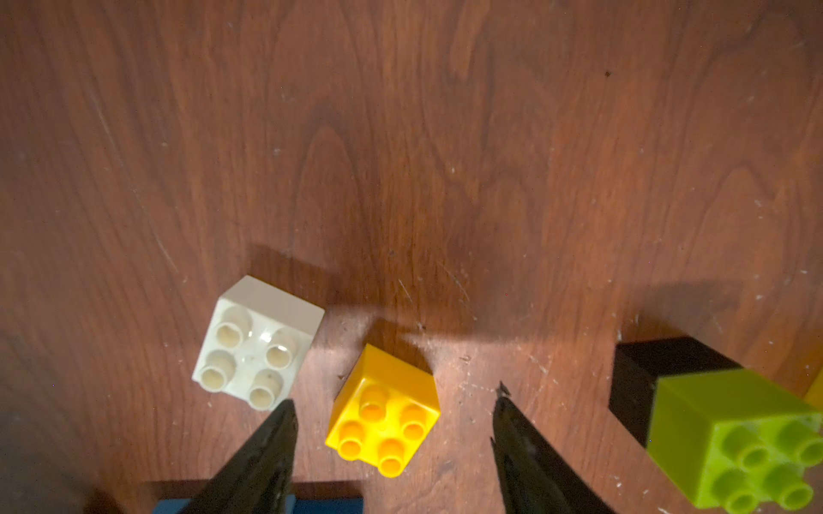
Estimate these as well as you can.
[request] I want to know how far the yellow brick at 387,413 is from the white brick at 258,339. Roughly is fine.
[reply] ~5 centimetres.
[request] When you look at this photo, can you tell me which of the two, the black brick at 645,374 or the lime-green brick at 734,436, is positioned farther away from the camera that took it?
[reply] The black brick.
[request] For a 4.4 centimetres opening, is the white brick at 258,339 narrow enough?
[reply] Yes.
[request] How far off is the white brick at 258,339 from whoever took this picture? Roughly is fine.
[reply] ~9 centimetres.
